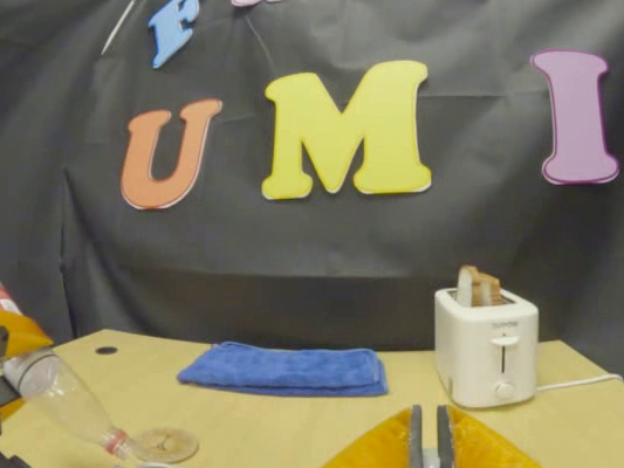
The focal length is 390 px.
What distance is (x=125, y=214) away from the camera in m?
0.95

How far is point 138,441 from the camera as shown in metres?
0.41

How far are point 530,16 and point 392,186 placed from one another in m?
0.50

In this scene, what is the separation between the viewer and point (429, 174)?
0.68 meters

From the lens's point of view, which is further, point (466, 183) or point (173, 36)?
point (173, 36)

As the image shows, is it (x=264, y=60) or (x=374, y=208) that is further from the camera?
(x=264, y=60)

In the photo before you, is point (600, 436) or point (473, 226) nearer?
point (600, 436)

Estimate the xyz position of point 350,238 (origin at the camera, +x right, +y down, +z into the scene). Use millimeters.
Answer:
(75, 8, 752)

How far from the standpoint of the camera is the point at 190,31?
93.0cm

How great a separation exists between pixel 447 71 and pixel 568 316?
592 mm

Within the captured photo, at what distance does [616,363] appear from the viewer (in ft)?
1.67

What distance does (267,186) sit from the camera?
83.3 cm

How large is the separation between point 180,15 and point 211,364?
1066mm

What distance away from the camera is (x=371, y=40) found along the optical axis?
73.7 cm

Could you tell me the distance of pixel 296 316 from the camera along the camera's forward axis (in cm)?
80.8

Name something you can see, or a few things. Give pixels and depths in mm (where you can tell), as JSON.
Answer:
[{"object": "toaster", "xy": [486, 348], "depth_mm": 431}, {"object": "bottle", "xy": [55, 391]}, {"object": "coaster", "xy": [166, 445], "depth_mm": 403}]

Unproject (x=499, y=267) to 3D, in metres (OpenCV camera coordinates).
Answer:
(0.336, 0.065, 0.637)

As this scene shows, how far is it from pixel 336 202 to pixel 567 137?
0.46 meters
